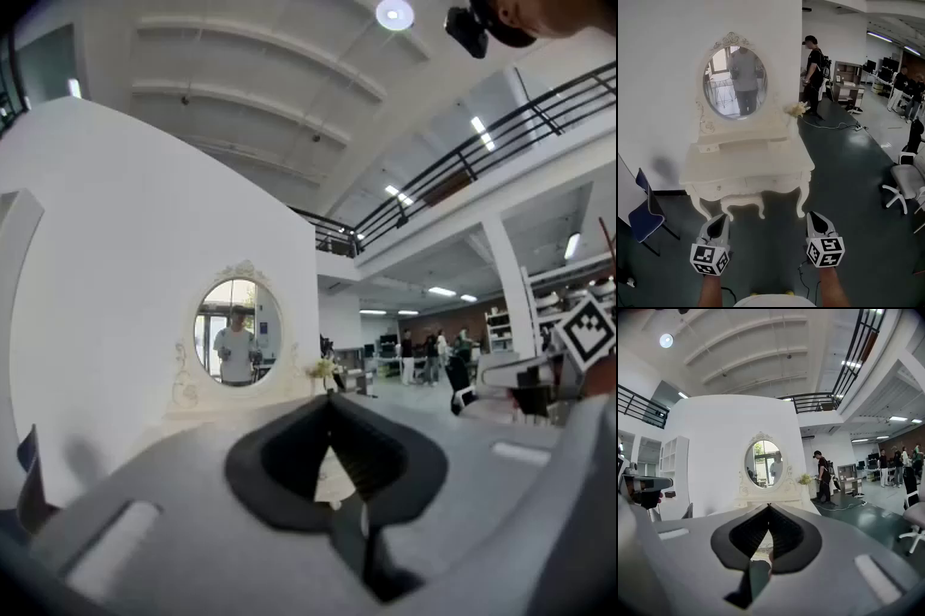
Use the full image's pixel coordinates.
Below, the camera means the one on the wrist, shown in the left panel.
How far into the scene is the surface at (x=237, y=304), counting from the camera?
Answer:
About 1.098 m.
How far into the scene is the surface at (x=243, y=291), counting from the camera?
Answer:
About 1.124 m.
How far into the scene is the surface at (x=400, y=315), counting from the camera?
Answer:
About 5.761 m.
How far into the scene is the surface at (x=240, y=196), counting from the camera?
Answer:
About 1.212 m.
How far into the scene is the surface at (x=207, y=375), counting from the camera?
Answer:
About 0.917 m.
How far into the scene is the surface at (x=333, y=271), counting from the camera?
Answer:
About 3.636 m.
